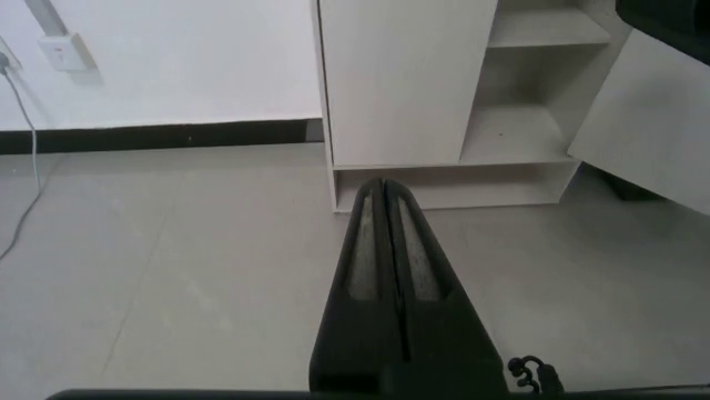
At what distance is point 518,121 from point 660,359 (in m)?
0.466

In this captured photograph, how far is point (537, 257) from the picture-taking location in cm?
68.8

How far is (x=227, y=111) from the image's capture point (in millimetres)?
847

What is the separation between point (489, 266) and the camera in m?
0.678

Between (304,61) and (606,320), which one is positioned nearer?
(606,320)

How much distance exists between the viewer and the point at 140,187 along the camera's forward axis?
0.820 meters

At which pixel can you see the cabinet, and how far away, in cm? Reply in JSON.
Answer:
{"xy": [405, 78], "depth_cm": 54.1}

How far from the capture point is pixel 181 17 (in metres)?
0.703

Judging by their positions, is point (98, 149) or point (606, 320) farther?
point (98, 149)

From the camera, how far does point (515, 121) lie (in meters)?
0.730

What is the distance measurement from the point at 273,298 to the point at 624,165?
0.652m

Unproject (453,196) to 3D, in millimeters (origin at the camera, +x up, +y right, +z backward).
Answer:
(21, 213, -774)

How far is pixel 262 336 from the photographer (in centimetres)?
59.3

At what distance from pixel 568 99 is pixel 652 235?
329 millimetres

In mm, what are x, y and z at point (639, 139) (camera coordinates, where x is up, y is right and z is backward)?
(109, 469, -588)

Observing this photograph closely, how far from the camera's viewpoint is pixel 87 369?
56.4 cm

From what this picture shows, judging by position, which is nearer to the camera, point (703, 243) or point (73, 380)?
point (73, 380)

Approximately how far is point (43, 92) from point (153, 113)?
8.80 inches
